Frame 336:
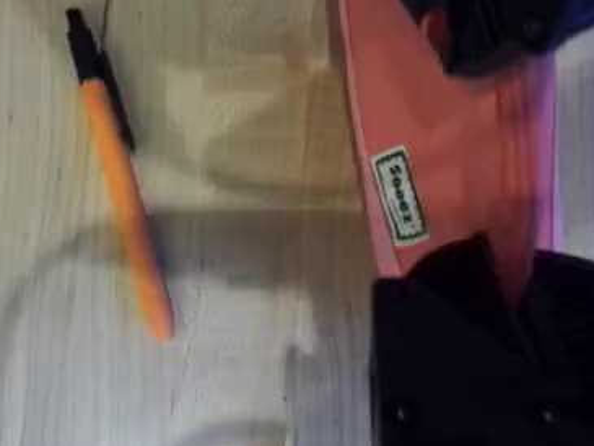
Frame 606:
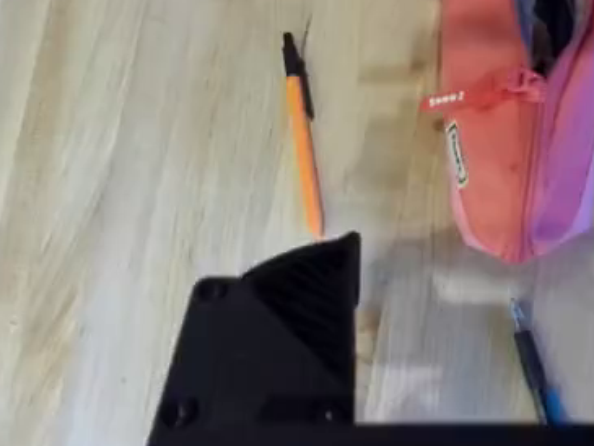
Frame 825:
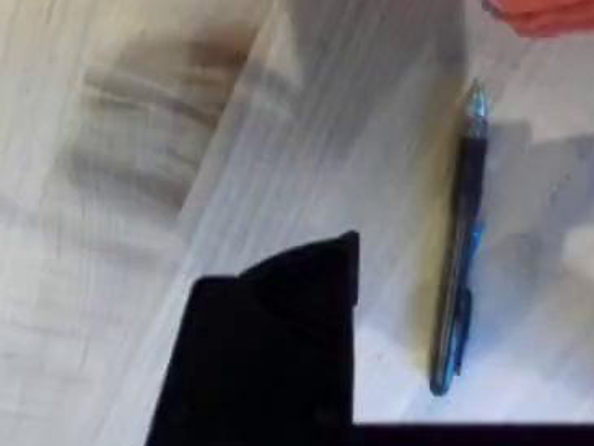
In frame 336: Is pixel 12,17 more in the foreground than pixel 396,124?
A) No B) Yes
A
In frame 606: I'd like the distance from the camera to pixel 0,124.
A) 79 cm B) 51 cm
B
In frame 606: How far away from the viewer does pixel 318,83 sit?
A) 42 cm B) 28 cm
A
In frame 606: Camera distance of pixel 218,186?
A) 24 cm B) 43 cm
B
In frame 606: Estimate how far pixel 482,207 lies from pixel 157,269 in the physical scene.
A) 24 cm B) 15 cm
A
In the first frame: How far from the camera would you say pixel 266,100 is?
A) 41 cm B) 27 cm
B
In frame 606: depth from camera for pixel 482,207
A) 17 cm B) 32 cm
B
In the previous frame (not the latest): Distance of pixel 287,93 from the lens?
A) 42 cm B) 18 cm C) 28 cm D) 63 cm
A
